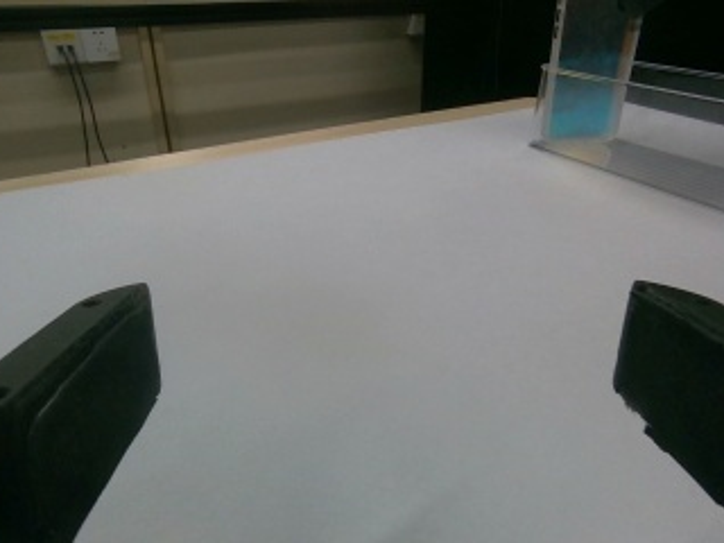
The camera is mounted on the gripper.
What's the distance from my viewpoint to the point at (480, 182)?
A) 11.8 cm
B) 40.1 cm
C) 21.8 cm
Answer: B
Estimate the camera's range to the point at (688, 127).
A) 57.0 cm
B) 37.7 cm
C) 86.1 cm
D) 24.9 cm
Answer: B
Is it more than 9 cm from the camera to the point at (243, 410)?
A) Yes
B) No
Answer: A
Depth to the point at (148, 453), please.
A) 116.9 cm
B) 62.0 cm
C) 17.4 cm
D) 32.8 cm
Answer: C
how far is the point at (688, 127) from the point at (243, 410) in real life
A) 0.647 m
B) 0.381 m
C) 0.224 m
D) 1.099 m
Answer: B
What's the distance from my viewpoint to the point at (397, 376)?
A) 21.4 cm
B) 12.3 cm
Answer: A
